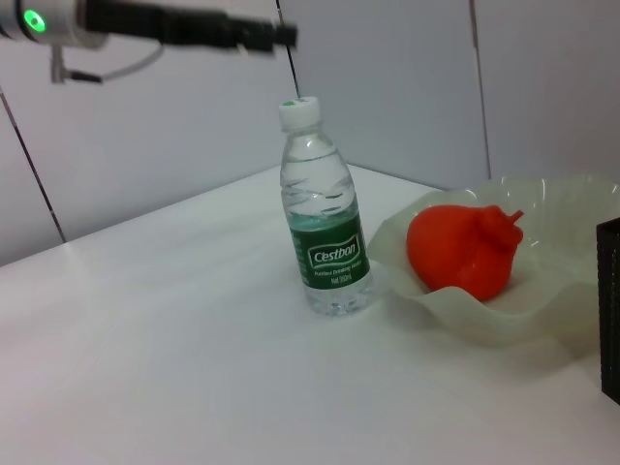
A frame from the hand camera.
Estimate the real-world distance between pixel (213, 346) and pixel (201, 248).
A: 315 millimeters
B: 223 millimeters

B

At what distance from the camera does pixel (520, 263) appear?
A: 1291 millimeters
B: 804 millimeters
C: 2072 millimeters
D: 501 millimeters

D

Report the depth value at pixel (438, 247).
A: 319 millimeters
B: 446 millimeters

B

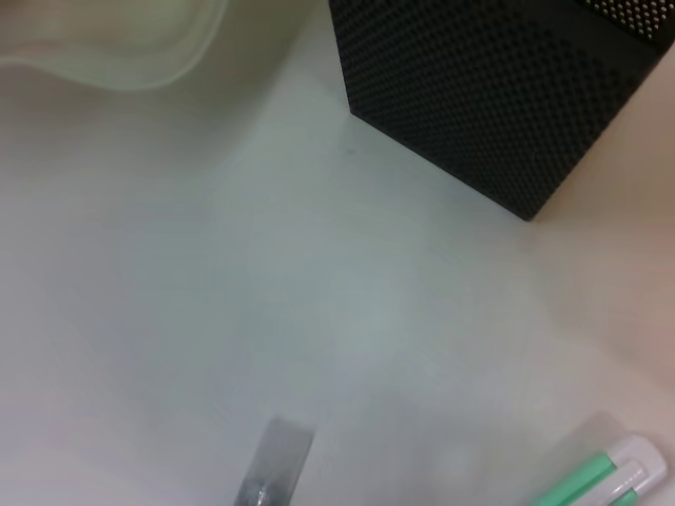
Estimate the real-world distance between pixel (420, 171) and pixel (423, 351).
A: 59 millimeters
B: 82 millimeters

A

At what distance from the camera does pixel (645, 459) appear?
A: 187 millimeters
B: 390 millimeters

A

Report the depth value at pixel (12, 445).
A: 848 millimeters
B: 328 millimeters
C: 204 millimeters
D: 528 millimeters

C

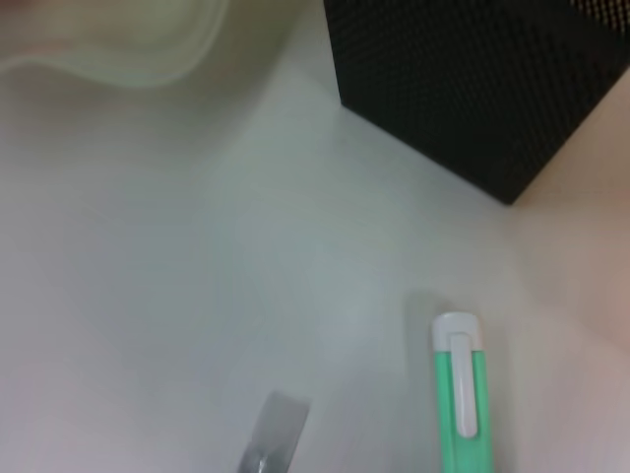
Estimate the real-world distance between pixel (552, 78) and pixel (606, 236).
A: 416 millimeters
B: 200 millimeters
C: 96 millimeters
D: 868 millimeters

C

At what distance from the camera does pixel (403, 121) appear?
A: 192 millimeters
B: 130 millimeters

A

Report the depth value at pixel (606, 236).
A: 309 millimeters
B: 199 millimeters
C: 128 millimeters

B

